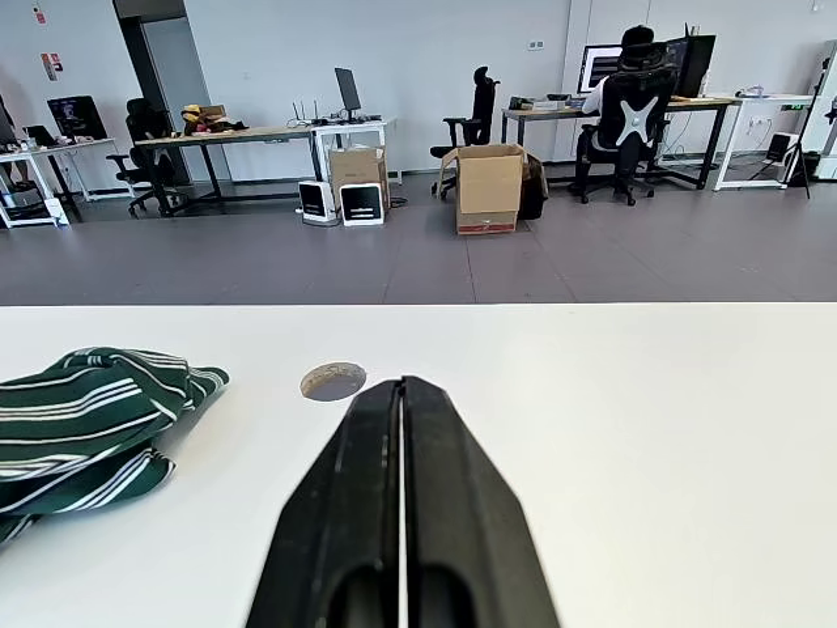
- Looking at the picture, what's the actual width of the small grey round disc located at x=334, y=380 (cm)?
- Roughly 6 cm.
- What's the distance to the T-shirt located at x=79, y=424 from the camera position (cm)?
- Close to 28 cm.
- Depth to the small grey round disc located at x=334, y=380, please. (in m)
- 0.37 m, roughly.
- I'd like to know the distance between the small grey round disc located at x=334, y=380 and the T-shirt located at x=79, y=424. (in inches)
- It's about 7 in.
